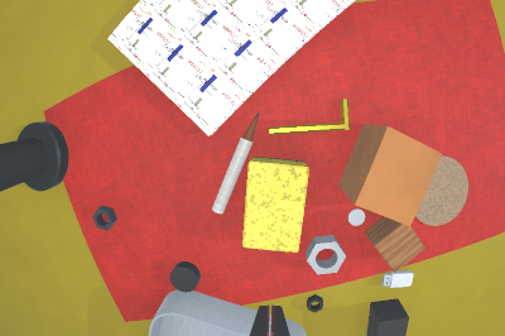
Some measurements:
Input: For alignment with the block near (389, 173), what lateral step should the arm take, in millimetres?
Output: 100 mm to the right
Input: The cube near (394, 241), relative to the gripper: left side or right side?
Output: Right
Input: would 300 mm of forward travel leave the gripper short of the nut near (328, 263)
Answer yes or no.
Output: No
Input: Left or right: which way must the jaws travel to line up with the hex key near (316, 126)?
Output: Right
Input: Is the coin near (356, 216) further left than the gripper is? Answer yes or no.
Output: No
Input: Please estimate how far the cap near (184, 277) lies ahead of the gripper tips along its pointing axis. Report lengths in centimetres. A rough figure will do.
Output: 21 cm
